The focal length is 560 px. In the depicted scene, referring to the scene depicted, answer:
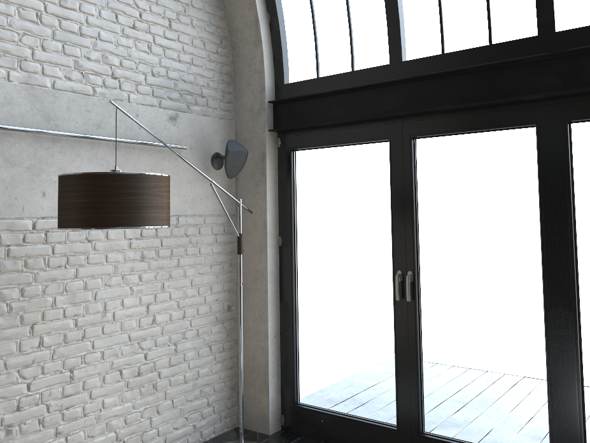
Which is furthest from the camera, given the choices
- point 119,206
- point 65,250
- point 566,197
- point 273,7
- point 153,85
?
point 273,7

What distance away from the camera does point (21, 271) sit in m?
3.32

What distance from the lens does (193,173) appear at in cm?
436

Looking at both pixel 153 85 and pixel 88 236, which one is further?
pixel 153 85

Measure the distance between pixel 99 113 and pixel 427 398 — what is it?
3.81 metres

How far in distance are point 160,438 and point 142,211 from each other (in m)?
2.09

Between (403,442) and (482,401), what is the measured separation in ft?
5.13

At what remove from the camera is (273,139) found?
460 centimetres

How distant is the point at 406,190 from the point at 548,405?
157cm

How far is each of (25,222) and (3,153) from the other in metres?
0.41

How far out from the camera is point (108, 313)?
3778mm

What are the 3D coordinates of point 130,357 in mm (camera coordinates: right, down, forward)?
(-1113, 914, 3916)

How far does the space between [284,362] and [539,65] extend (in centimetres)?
289

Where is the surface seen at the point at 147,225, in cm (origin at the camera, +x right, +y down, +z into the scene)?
(-72, 2, 280)

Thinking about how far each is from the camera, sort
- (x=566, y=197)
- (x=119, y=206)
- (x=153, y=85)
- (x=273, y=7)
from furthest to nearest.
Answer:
(x=273, y=7) > (x=153, y=85) > (x=566, y=197) > (x=119, y=206)

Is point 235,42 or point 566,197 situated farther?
point 235,42

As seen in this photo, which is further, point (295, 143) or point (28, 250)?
point (295, 143)

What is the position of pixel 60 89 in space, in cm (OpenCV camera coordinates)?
(-146, -82, 348)

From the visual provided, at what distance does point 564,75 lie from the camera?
3228mm

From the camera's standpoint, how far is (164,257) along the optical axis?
414 centimetres

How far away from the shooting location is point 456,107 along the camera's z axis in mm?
3600

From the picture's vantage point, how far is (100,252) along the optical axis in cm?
373

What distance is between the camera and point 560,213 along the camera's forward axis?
3310 mm
